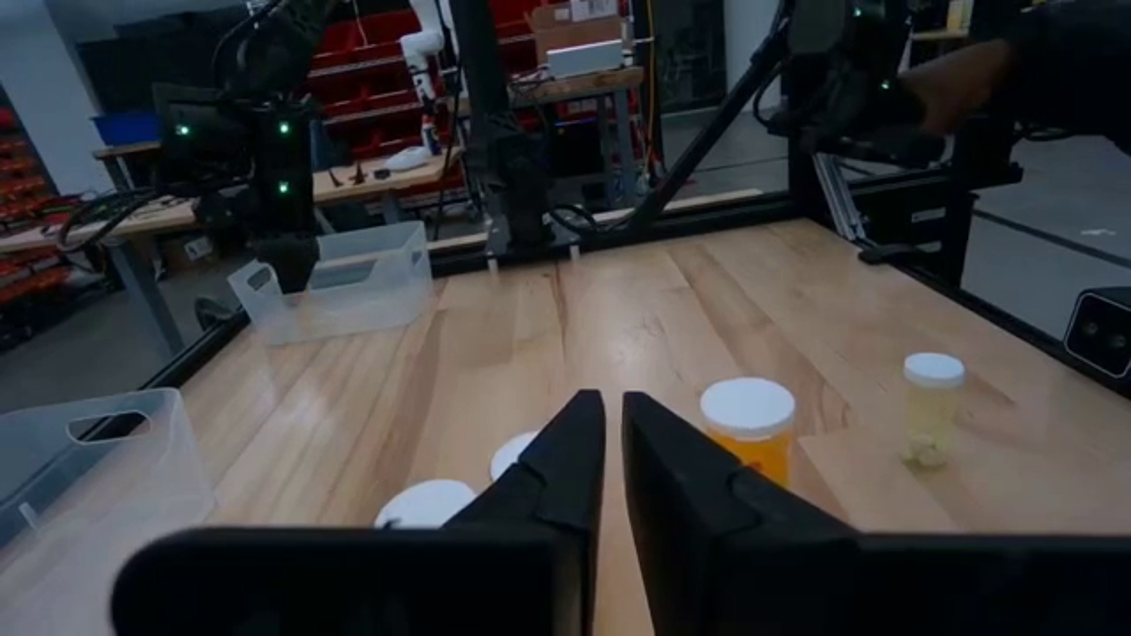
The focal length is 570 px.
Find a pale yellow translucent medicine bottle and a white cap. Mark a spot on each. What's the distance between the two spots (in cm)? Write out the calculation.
Pale yellow translucent medicine bottle: at (932, 371), depth ≈ 29.7 cm
White cap: at (748, 405), depth ≈ 28.7 cm
Difference across the image ≈ 10.1 cm
Depth difference = 29.7 − 28.7 = 1.0 cm
Total distance = √(difference across the image² + depth difference²) = √(10.1² + 1.0²) = 10.1 cm
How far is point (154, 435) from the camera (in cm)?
35.3
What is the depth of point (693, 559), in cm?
6.7
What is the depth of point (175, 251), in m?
3.516
